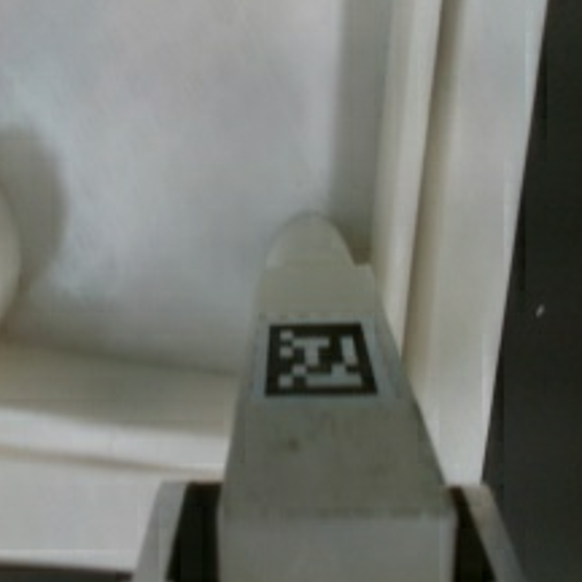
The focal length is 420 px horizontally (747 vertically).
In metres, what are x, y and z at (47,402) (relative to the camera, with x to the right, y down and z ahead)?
(-0.077, 0.020, 0.135)

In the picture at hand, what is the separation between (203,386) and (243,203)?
38mm

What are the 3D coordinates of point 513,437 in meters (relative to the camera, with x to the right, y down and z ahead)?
(0.083, 0.031, 0.159)

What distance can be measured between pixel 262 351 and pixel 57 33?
9.4 centimetres

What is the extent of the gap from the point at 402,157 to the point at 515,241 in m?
0.059

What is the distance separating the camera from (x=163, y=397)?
142 mm

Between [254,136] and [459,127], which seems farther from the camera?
[254,136]

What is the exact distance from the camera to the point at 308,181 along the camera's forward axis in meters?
0.139

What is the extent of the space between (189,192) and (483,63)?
0.089 metres

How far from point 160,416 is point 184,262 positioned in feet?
0.096

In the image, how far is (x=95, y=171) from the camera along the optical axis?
0.138 meters

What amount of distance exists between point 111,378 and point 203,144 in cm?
5.5

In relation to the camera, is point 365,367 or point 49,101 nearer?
point 365,367

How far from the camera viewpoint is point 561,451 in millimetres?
161

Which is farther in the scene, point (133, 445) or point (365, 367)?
point (133, 445)

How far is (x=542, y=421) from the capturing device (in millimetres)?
158

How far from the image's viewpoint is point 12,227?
0.140 metres

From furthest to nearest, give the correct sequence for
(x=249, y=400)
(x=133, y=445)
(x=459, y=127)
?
(x=133, y=445) → (x=459, y=127) → (x=249, y=400)

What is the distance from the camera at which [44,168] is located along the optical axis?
0.138 meters

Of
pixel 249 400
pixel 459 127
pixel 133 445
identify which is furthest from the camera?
pixel 133 445

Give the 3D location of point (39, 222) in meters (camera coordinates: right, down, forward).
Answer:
(-0.083, -0.013, 0.141)

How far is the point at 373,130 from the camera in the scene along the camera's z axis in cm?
13.6

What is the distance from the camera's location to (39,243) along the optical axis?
0.142m
